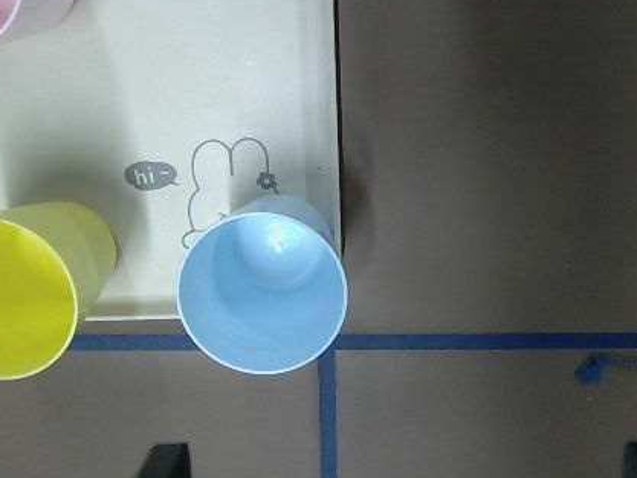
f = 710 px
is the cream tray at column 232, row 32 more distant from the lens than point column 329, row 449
no
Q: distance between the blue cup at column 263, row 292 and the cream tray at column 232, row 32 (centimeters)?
They're about 14.1 centimeters apart.
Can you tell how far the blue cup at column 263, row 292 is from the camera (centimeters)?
Roughly 39.6 centimeters from the viewpoint.
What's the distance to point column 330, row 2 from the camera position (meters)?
It's 0.358 meters away.
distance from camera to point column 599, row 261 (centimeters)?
Roughly 39.5 centimeters from the viewpoint.
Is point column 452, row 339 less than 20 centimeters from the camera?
no
